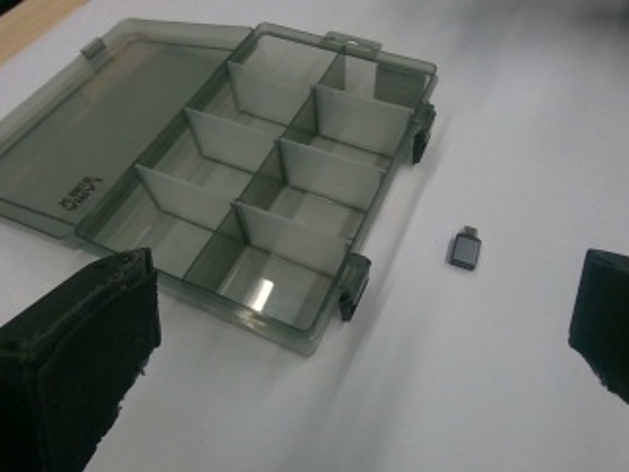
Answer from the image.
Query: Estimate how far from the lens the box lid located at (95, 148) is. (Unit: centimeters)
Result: It's 29.3 centimeters away.
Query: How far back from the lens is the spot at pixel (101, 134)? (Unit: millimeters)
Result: Around 300 millimeters.
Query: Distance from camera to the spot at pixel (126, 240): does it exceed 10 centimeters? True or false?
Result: true
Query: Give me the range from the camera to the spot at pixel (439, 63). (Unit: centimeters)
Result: Around 33.7 centimeters.
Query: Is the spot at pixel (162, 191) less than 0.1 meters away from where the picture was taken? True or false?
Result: false
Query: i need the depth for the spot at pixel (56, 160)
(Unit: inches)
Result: That's 11.3 inches.
